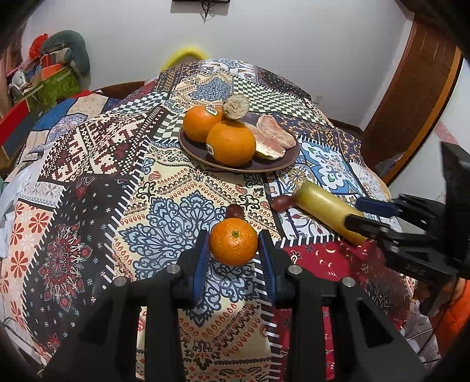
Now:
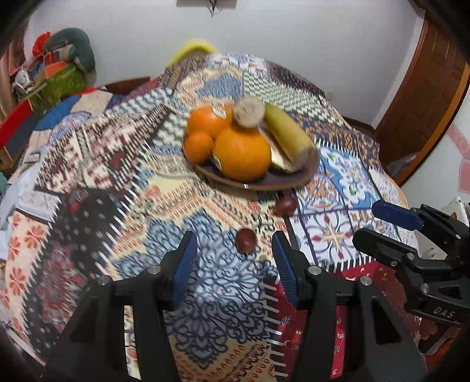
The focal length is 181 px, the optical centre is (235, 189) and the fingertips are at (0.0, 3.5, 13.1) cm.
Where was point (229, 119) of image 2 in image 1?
[220, 115]
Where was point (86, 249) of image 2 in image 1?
[94, 223]
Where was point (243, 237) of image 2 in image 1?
[232, 210]
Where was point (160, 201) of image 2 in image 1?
[161, 184]
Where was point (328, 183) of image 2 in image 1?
[308, 172]
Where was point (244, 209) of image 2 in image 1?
[233, 192]
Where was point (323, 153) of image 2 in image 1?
[304, 147]
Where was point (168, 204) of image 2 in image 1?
[167, 186]
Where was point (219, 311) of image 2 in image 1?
[213, 272]
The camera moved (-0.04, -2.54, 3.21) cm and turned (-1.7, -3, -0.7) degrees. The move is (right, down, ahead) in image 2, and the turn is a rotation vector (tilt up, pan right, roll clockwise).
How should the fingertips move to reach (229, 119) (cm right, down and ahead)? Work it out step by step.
Same point in image 1: (220, 115)
Lens distortion: small
Corrected for the turn = (220, 115) rotated by (1.7, 3, 0.7) degrees = (230, 109)
Parallax in y = 109 − 119 = -10 px
Pixels from centre = 109 − 189 = -80 px
Depth = (focal length × move down − pixels from centre × move ahead) / parallax = (181 × (-2.54) − (-80) × 3.21) / (-10) = (-459.74 − (-256.8)) / (-10) = -202.94 / (-10) = 20.3 cm
Right of the camera ≈ -0.8 cm
Down from the camera ≈ -8.2 cm
From the fingertips = (right, down, depth) − fingertips = (-0.8, -8.2, 20.3) − (0.0, 3.5, 13.1) = (-0.8, -11.7, 7.2) cm
Would closing now pinch that exact spot? no
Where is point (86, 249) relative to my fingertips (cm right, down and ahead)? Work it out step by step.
Same point in image 1: (94, 223)
Lens distortion: too large to triangulate
Depth by eye ≈ 11.6 cm
Right of the camera ≈ -13.6 cm
Down from the camera ≈ 5.5 cm
From the fingertips = (right, down, depth) − fingertips = (-13.6, 5.5, 11.6) − (0.0, 3.5, 13.1) = (-13.6, 2.0, -1.5) cm
Would closing now pinch that exact spot? no
